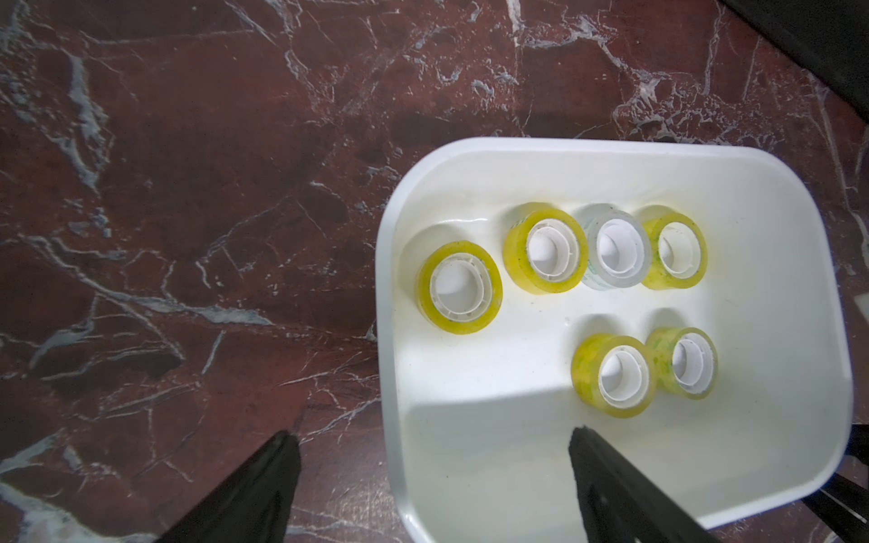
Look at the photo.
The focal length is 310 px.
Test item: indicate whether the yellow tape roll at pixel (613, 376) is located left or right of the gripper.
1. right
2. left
1.
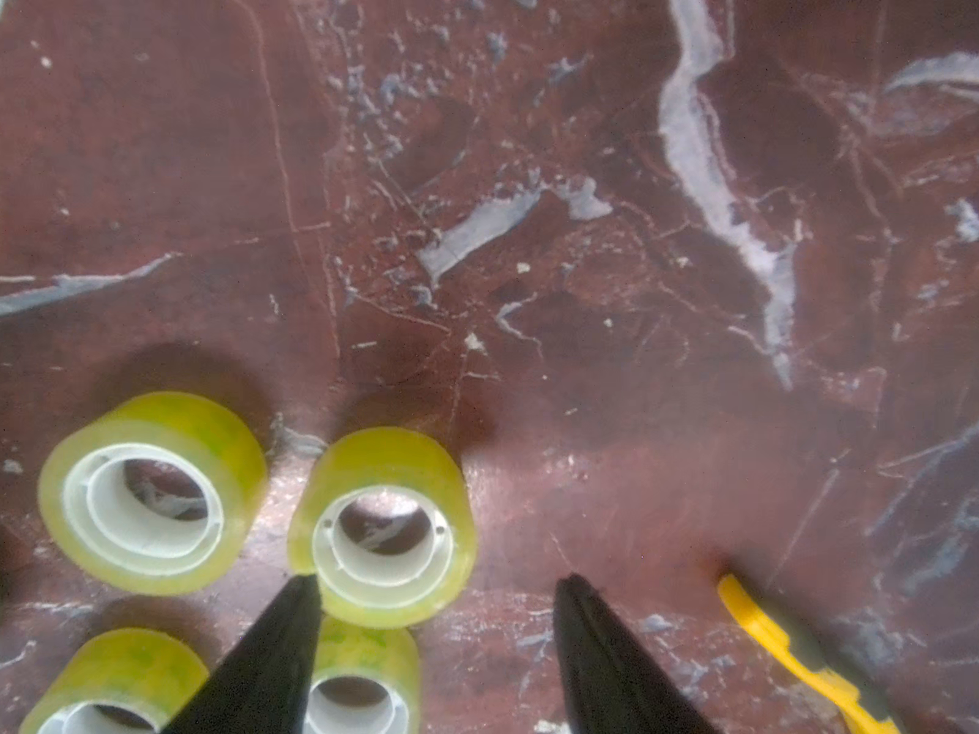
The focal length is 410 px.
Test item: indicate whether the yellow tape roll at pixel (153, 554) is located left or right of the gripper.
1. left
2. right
1.
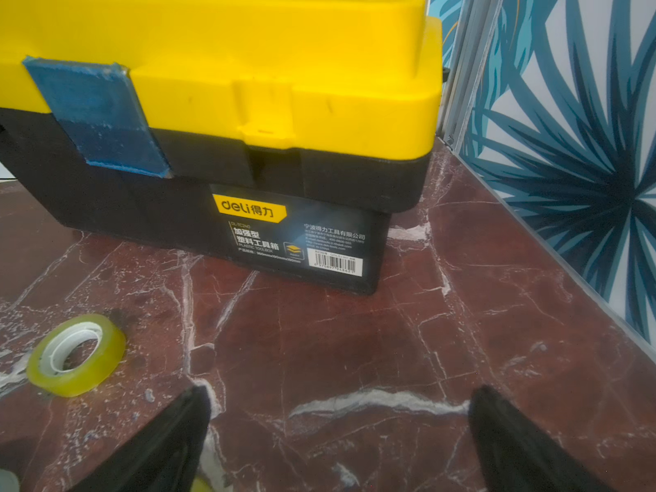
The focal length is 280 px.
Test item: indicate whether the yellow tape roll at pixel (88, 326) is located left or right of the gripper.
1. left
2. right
1.
